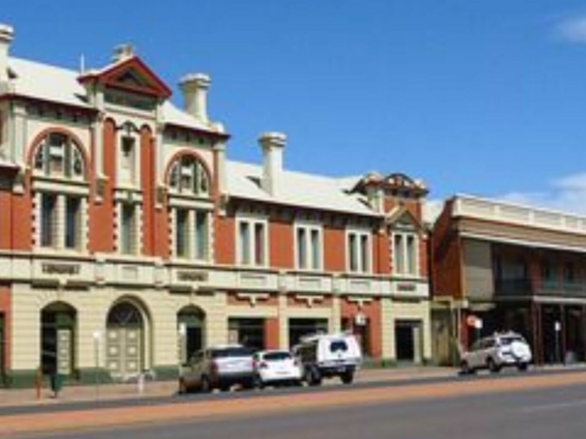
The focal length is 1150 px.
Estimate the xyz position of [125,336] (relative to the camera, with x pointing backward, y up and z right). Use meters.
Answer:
(-46.39, -4.77, -6.79)

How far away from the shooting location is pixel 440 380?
40036 millimetres

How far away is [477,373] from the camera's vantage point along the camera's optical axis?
50.1 metres

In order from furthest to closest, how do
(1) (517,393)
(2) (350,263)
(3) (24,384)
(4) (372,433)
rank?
1. (2) (350,263)
2. (3) (24,384)
3. (1) (517,393)
4. (4) (372,433)

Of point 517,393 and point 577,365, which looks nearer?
point 517,393

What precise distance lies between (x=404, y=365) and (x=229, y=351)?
22897mm

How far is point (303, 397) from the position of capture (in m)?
28.4

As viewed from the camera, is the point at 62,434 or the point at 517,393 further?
the point at 517,393

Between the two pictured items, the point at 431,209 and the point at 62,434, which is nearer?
the point at 62,434

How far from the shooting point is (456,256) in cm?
6355

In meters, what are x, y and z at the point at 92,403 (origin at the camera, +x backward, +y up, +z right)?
(-31.20, -5.04, -5.48)

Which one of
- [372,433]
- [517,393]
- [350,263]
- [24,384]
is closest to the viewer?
[372,433]

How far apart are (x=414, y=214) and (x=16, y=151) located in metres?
27.0

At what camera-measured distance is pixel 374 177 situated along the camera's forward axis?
61.2 meters

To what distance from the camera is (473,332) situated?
64562 millimetres

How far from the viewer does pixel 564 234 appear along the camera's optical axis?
236ft

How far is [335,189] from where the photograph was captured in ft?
204

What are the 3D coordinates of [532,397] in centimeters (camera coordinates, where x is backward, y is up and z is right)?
(-2727, -418, 561)

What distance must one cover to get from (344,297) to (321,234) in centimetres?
338

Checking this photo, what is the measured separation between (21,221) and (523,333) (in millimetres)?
35813

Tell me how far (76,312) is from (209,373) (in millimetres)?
7378

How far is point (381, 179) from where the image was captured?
61.4 meters

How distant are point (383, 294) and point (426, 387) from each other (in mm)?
26674
